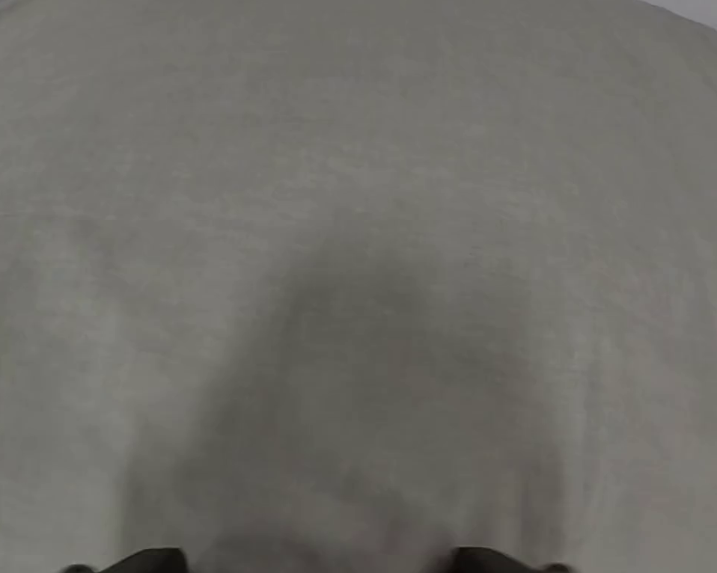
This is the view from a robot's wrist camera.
How far back from the lens is the spot at pixel <249, 389>?
Options: 3 inches | 5 inches

5 inches

Tell me the distance between the camera and the spot at pixel <275, 494>.
Options: 4 inches | 2 inches | 1 inch | 7 inches

4 inches

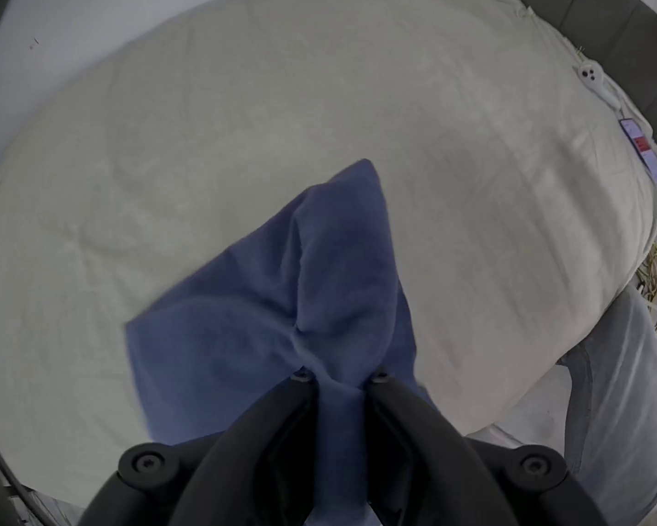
How far back from the lens is the spot at pixel <544, 359>?
Options: 3 inches | 7 inches | 15 inches

7 inches

Tell me the distance between the camera and the spot at pixel <358, 72>.
Options: 11 inches | 4 inches | 18 inches | 7 inches

11 inches

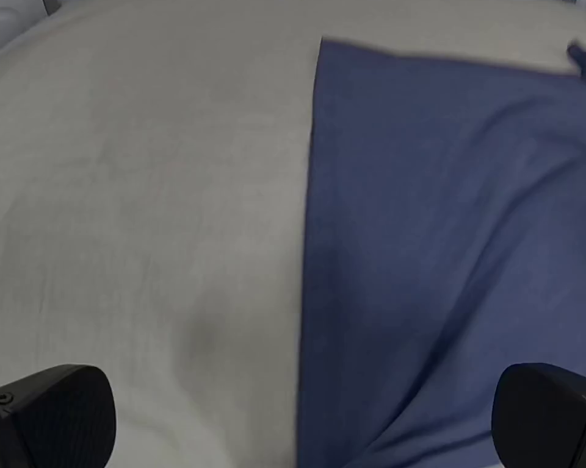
How far back from the lens is the spot at pixel <393, 445>?
Options: 28 inches | 57 inches | 7 inches | 14 inches

7 inches

Tell me the distance between the camera and the spot at pixel <451, 60>.
Options: 30 inches | 16 inches

16 inches

